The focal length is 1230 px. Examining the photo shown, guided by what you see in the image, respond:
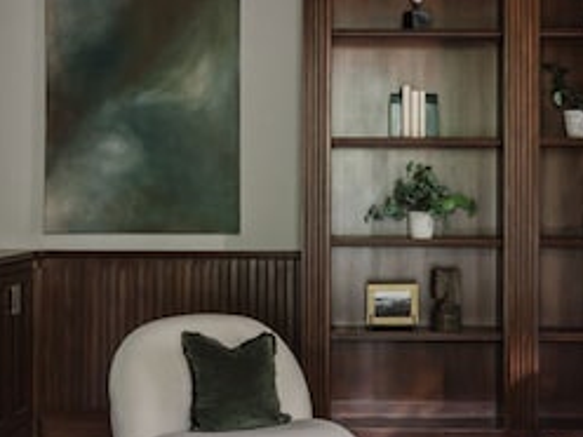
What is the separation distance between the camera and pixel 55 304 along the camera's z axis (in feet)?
20.5

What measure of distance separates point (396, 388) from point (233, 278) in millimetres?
1012

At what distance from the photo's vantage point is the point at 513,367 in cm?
592

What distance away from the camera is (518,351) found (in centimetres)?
592

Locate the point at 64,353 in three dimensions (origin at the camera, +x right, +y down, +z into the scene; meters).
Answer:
(-1.14, 0.68, 6.23)

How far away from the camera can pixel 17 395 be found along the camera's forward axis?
5.93m

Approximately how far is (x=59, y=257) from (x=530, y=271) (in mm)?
2327

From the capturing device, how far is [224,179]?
637cm

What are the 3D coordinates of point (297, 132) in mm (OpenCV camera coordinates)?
(30, -444, 6364)

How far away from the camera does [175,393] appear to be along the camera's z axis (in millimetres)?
4574

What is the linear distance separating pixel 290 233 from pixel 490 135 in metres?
1.14

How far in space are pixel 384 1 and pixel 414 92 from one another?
565 mm

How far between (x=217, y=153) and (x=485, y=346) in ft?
5.54

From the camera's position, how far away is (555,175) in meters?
6.27

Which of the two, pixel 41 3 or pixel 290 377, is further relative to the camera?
pixel 41 3

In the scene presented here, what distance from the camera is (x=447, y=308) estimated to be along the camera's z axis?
605 centimetres

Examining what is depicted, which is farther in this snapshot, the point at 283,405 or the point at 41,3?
the point at 41,3

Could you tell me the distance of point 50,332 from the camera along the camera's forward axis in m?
6.23

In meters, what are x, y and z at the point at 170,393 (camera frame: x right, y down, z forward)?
(-0.44, 0.64, 4.56)

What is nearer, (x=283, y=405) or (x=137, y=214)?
(x=283, y=405)

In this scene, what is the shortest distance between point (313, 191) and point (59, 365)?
1.58 meters
